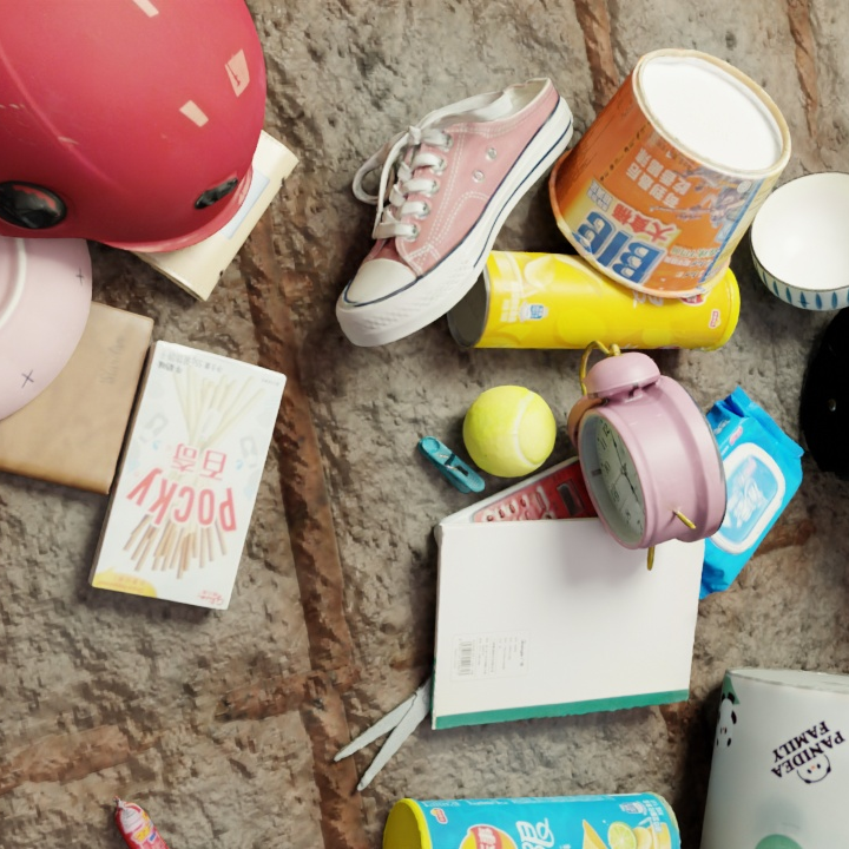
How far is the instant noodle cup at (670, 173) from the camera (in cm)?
76.0
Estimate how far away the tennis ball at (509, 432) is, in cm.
76.4
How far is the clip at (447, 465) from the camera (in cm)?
76.8
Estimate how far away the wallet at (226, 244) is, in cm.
68.3
